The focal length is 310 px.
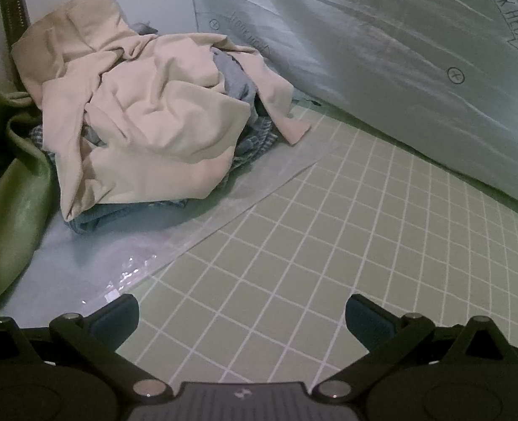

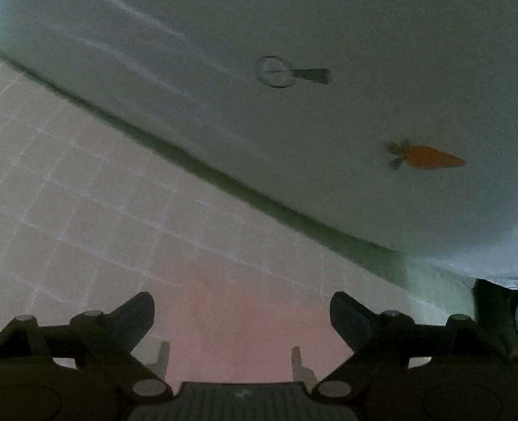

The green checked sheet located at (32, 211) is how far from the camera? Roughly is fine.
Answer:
18 centimeters.
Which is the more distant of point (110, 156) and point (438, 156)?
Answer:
I'd go with point (110, 156).
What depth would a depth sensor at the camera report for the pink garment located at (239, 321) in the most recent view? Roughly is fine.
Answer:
About 23 centimeters from the camera.
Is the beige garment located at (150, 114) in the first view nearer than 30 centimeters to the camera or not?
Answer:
no
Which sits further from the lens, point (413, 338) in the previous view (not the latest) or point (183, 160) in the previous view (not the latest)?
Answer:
That's point (183, 160) in the previous view (not the latest).
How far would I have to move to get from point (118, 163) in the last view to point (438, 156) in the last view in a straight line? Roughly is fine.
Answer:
The distance is about 25 centimeters.
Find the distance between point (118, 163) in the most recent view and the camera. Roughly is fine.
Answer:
24 centimeters, roughly.
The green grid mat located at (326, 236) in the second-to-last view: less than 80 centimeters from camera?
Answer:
yes
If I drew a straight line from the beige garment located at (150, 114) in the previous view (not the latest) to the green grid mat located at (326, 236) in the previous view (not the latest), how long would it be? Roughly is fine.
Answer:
The distance is about 26 centimeters.
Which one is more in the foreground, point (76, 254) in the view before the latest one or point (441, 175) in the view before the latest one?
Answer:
I'd say point (76, 254) in the view before the latest one.
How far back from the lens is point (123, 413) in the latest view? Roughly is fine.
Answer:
Looks like 5 centimeters.
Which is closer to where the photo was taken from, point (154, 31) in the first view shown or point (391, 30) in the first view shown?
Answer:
Point (391, 30) in the first view shown.
